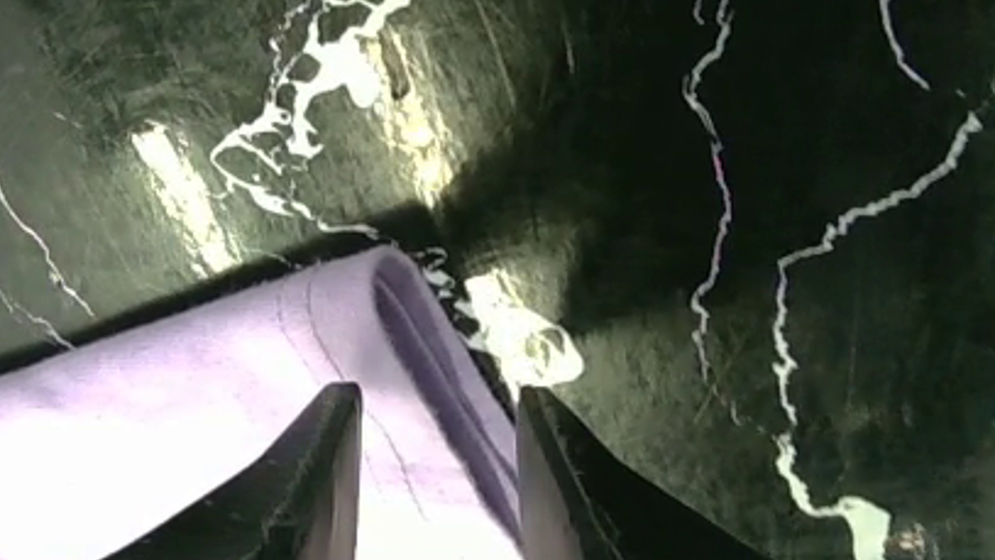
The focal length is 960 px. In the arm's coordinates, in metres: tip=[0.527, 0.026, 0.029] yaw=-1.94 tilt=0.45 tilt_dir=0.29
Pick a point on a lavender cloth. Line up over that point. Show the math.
Lavender cloth: pixel (37, 470)
Spot straight below the gripper: (463, 349)
Error right in the picture ≈ -0.093 m
Error up in the picture ≈ -0.045 m
Picture right, in the arm's axes = (cos(yaw), sin(yaw)) = (cos(-1.94), sin(-1.94)) = (-0.361, -0.933)
Picture up, in the arm's axes = (-sin(yaw), cos(yaw)) = (0.933, -0.361)
Move = error right × picture right + error up × picture up = -0.093 × (-0.361, -0.933) + (-0.045) × (0.933, -0.361) = (-0.008, 0.103) m
New position = tip + move = (0.527, 0.026) + (-0.008, 0.103) = (0.519, 0.129) m
Distance to move = √((-0.008)² + 0.103²) = 0.103 m
Lined up before moving (within 0.02 m)? 0.103 ≥ 0.02, so no
